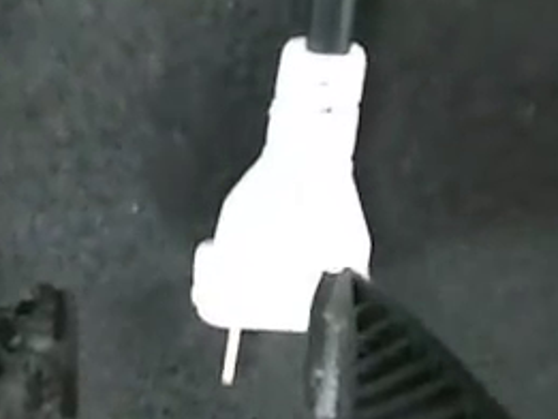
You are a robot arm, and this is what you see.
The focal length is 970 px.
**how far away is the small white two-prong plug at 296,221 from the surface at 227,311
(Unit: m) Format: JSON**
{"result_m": 0.017}

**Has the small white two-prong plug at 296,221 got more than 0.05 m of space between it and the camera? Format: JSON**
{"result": true}

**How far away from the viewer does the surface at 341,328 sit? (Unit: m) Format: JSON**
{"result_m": 0.115}

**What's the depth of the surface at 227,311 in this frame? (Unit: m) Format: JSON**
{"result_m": 0.135}

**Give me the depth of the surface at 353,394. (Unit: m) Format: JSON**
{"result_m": 0.106}

